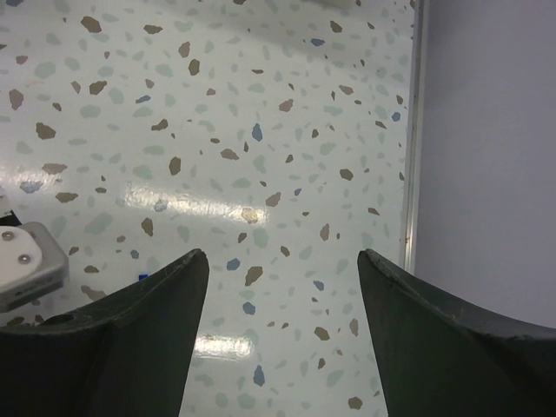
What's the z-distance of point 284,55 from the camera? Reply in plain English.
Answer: Point 284,55 is at a depth of 42.8 centimetres.
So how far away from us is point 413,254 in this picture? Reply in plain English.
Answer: The depth of point 413,254 is 46.5 centimetres.
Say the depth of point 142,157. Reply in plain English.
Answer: Point 142,157 appears at a camera distance of 36.2 centimetres.
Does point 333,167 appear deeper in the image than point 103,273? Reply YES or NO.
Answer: YES
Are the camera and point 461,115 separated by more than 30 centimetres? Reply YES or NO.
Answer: YES
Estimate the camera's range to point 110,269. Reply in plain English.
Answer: Looking through the camera, point 110,269 is about 34.0 centimetres away.
